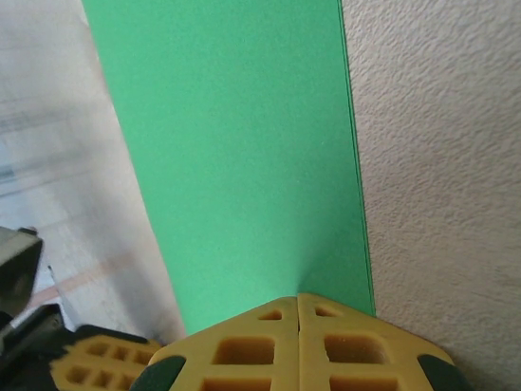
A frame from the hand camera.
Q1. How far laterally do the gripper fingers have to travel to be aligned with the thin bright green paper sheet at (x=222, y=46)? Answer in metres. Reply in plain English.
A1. 0.018m left or so.

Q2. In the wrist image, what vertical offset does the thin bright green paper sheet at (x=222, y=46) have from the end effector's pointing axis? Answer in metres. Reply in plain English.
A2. Move 0.061m up.

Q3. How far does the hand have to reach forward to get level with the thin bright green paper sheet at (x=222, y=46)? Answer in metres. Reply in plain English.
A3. About 0.016m, forward only.

